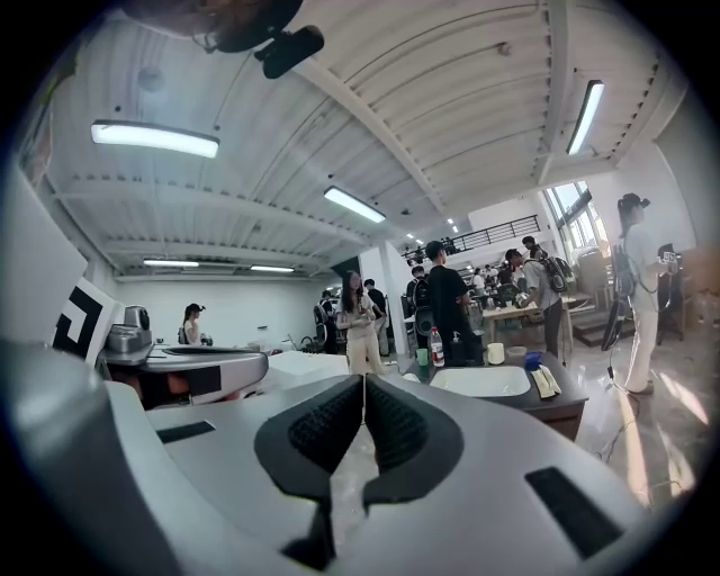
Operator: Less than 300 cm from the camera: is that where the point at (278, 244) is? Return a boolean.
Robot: false
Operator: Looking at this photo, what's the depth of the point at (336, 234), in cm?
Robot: 338.9
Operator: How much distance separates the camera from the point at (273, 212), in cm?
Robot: 238.1
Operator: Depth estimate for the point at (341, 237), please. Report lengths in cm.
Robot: 359.0
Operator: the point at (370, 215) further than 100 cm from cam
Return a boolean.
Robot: true
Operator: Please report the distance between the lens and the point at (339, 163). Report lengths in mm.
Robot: 1825
